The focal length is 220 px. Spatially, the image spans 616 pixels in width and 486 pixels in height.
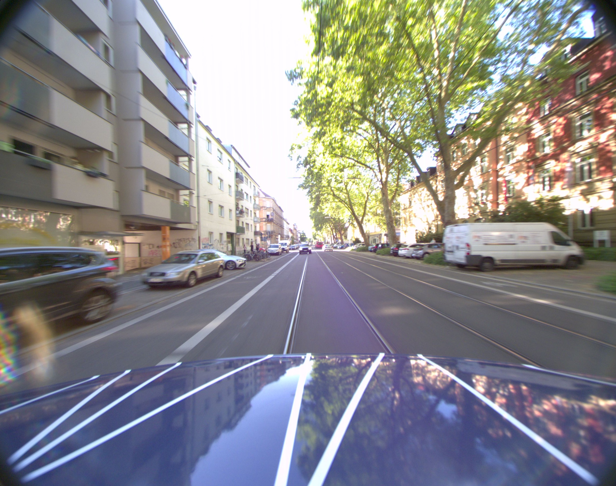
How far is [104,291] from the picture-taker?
495 cm

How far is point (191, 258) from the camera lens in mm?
9655

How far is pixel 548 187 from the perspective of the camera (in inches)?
758

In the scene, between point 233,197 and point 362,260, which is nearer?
point 362,260

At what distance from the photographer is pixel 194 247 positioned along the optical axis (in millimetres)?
21185

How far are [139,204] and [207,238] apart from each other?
10516mm

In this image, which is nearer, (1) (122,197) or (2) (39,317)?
(2) (39,317)

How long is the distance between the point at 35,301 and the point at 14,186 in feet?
21.5

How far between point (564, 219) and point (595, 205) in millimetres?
2116

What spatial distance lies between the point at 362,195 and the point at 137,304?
48.1m

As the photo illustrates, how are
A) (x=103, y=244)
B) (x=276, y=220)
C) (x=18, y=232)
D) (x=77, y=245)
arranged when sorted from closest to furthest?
(x=18, y=232) → (x=77, y=245) → (x=103, y=244) → (x=276, y=220)

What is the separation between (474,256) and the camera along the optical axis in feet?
34.5

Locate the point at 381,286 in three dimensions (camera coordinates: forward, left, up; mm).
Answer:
(8038, -2689, -1531)

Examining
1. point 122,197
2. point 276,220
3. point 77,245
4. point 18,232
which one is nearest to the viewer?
point 18,232

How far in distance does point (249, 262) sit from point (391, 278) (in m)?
15.1

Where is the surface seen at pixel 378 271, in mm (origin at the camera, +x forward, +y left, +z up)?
(12212, -3918, -1460)

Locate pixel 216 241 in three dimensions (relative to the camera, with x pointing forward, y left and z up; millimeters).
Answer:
(24897, 10686, 431)

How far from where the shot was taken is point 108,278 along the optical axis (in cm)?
514

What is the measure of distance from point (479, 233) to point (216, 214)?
24250 millimetres

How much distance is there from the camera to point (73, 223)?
33.3 ft

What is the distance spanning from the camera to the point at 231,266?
1438cm

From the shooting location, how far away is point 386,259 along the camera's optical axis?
2190cm

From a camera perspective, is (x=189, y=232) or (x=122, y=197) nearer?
(x=122, y=197)
